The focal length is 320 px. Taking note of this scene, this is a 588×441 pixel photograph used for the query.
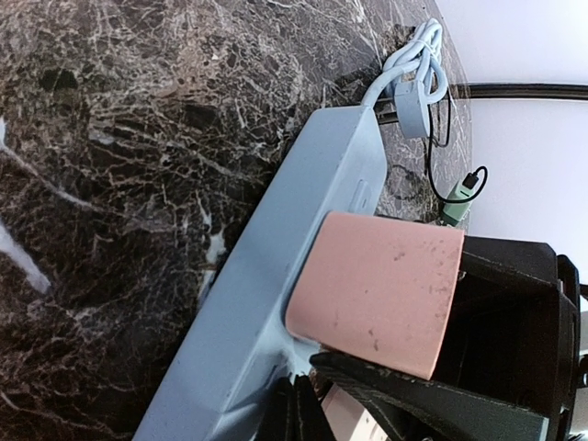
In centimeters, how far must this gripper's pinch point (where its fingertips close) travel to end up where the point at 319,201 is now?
6.1

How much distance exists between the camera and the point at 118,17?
2.69 inches

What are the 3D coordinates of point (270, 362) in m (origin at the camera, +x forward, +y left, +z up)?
(0.084, 0.004, -0.040)

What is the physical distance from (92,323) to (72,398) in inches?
0.98

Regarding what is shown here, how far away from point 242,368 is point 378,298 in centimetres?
4.0

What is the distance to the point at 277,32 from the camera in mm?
119

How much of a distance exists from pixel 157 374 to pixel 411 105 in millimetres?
179

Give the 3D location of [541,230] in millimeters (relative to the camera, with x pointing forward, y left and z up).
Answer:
(573, -602, -20)

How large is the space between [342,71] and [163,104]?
112 mm

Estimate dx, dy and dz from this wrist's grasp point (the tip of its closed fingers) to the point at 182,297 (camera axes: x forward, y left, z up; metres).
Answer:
(0.004, 0.036, 0.029)

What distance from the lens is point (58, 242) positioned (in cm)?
6.5

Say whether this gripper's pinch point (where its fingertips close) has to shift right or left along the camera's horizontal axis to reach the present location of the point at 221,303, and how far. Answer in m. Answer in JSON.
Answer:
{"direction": "left", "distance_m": 0.021}

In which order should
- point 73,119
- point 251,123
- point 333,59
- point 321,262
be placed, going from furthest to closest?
point 333,59, point 251,123, point 321,262, point 73,119

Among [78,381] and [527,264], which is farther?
[527,264]

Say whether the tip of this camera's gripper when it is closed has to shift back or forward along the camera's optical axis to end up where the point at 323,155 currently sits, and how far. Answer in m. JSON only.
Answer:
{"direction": "forward", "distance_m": 0.019}

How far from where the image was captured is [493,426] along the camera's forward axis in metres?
0.062

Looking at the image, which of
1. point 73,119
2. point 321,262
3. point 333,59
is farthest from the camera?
point 333,59

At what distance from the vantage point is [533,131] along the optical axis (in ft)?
1.935

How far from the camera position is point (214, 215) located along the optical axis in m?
0.105

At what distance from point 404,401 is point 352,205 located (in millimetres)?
72

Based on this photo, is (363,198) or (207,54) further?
(363,198)

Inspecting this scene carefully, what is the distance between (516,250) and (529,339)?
1.36 inches

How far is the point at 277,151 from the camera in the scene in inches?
4.96

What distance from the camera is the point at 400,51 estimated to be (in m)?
0.203

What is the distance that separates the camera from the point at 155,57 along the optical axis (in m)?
0.080

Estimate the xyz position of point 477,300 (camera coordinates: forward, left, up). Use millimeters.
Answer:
(115, -82, -34)

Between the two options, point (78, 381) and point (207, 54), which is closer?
point (78, 381)
